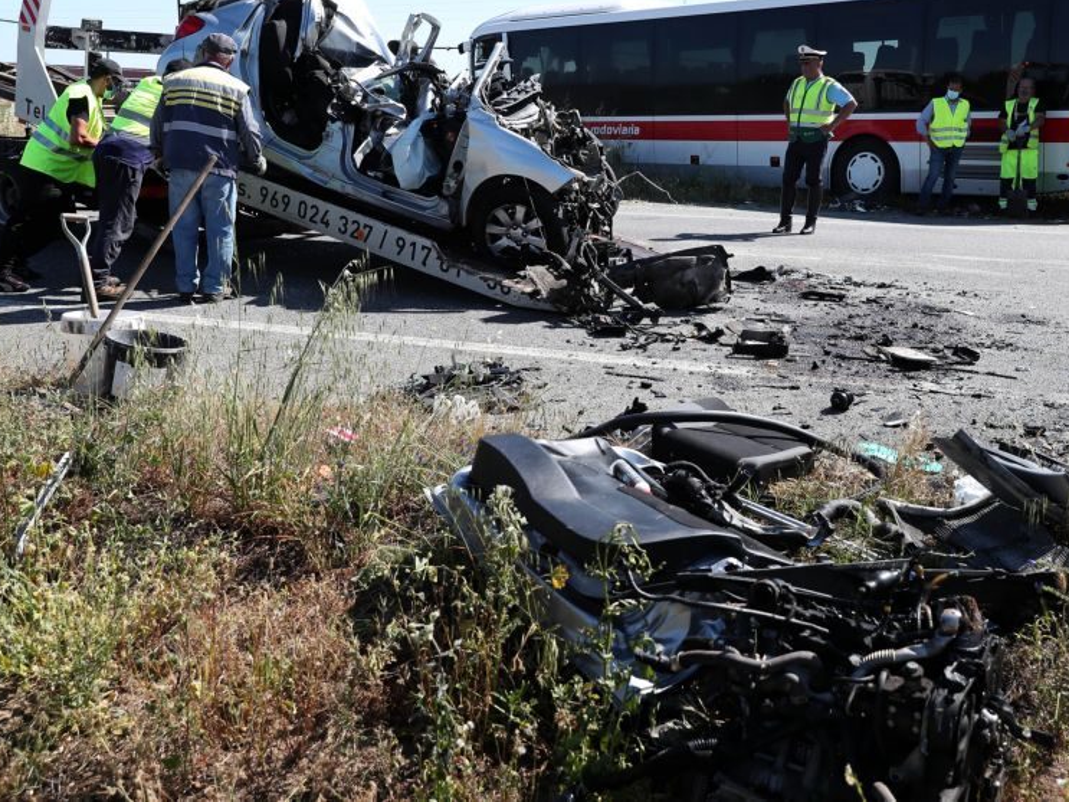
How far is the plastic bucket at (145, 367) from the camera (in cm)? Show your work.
Edge pixels: (103, 344), (187, 344)
True span ≈ 32.9 cm
Apparent span = 187 - 103 = 84 px
Focal length ≈ 1150 px
Depth = focal length * true span / apparent span = 1150 * 32.9 / 84 = 450.4 cm
